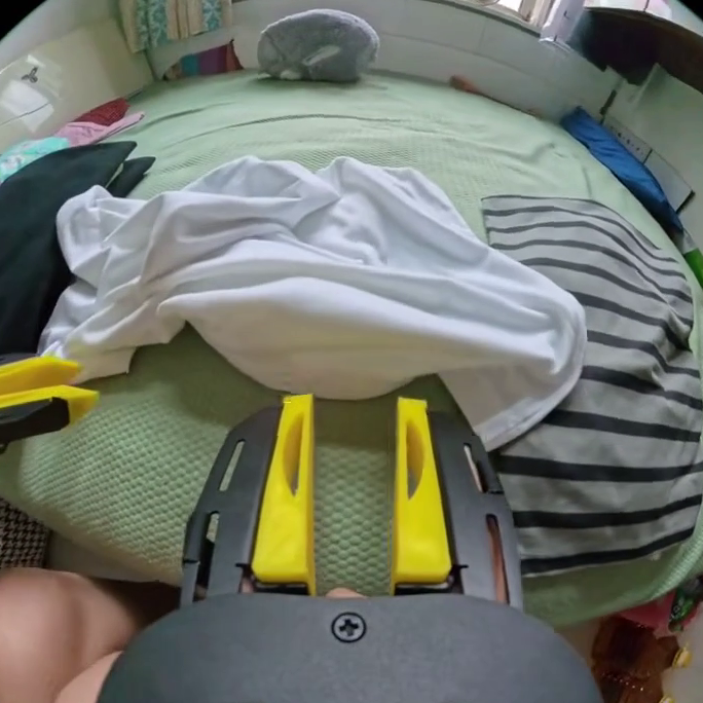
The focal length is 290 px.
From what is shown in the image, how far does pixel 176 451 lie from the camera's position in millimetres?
182

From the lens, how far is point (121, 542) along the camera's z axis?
154 mm

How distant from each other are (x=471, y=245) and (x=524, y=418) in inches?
6.05

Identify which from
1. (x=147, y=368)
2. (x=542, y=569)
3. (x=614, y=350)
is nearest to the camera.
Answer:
(x=542, y=569)

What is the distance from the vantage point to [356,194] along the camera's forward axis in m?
0.289

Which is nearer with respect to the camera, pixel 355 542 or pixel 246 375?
pixel 355 542

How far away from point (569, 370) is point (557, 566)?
0.479ft

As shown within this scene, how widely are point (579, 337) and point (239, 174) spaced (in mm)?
326

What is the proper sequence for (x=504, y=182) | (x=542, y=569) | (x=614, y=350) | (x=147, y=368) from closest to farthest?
(x=542, y=569)
(x=614, y=350)
(x=147, y=368)
(x=504, y=182)

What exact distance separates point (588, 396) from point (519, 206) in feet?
0.815

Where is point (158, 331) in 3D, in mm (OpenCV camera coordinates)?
(-156, -22, 206)

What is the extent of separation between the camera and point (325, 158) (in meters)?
0.382

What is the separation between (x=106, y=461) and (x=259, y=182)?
0.928ft

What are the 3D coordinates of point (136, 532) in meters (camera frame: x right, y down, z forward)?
(-0.172, 0.131, 0.155)

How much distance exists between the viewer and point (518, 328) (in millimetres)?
174

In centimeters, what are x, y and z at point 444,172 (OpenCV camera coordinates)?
(13.5, -27.6, 38.4)

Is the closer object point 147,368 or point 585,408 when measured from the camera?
point 585,408

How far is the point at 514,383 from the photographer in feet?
0.574

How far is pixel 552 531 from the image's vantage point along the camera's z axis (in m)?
0.141

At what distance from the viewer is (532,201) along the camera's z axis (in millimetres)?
291

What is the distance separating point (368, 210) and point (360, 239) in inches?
1.65

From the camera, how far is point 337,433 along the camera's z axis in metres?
0.193

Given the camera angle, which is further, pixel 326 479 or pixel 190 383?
pixel 190 383
